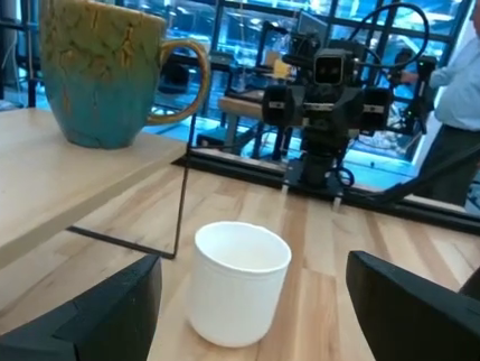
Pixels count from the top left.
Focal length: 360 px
I'm curious how long the white mug at (238, 279) is. (in millimetres) A rough figure will do. Reply in plain English. Approximately 117 mm.
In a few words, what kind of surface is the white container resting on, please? A light wooden tabletop
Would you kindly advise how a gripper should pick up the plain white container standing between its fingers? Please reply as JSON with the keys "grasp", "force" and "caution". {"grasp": "close the fingers evenly on opposite sides of the container", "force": "gentle but firm", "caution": "keep it upright and avoid knocking the nearby shelf"}
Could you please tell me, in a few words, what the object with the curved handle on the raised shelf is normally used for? Drinking hot beverages
How far from the camera would you say the white mug at (238, 279) is in millimetres? A rough figure will do. Reply in plain English. 290 mm from the camera.
Before I do anything, I need to know how wide the white mug at (238, 279) is. (in millimetres) A rough figure will do. Reply in plain English. roughly 80 mm
